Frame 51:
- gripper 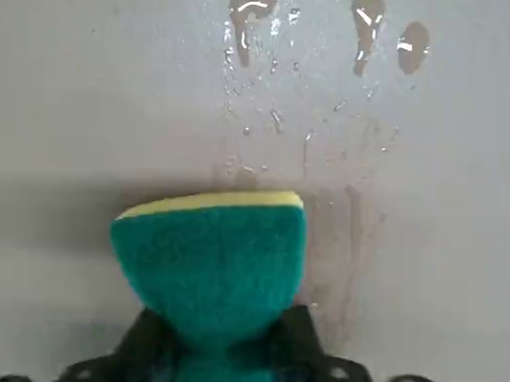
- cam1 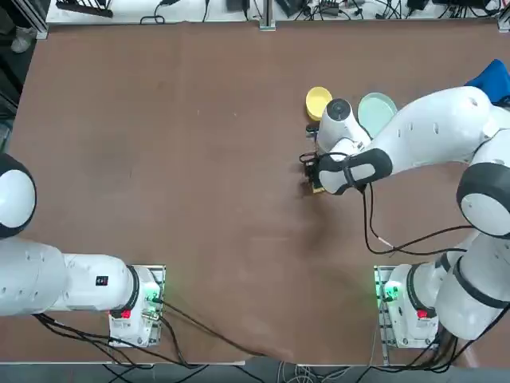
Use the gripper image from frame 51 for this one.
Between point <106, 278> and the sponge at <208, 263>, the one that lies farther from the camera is point <106, 278>.
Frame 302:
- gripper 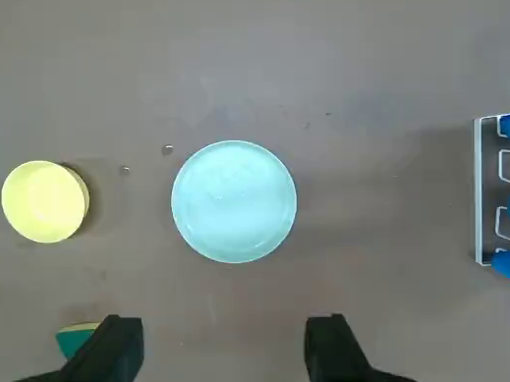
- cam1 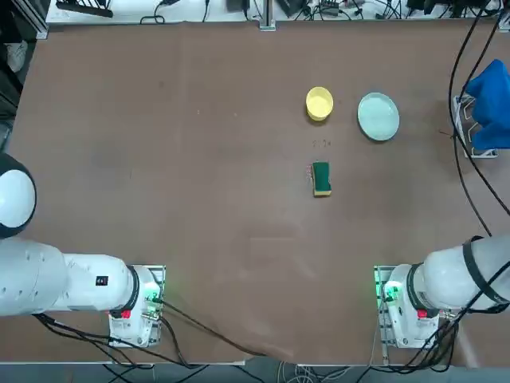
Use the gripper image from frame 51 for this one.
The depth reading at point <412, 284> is 16.6 cm.
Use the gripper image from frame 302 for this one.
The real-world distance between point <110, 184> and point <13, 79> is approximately 20.3 cm.
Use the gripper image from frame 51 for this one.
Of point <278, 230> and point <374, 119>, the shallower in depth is point <278, 230>.
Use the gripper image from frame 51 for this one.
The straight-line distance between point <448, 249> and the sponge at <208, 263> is 10.7 cm.
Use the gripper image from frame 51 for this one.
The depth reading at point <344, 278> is 16.5 cm.
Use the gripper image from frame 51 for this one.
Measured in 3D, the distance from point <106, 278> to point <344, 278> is 10.3 cm.
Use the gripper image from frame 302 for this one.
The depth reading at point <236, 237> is 58.2 cm.
